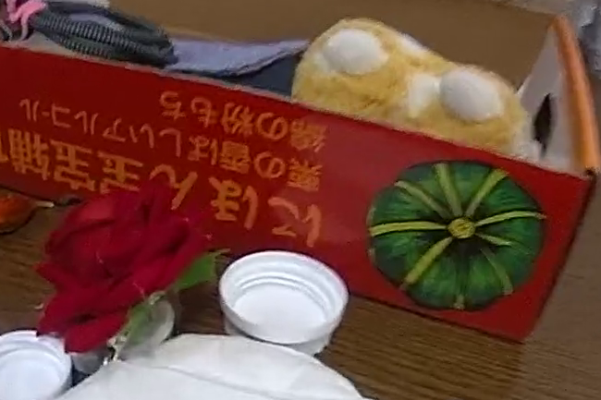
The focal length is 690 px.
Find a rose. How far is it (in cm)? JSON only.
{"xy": [121, 248], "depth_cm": 19.1}
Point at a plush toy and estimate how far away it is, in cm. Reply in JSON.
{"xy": [362, 68], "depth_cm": 25.7}
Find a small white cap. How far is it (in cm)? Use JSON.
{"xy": [18, 372], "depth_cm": 19.6}
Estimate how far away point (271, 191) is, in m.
0.235
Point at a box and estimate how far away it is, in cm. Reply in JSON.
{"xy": [270, 173], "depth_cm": 23.1}
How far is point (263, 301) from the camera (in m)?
0.219
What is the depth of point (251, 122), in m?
0.223
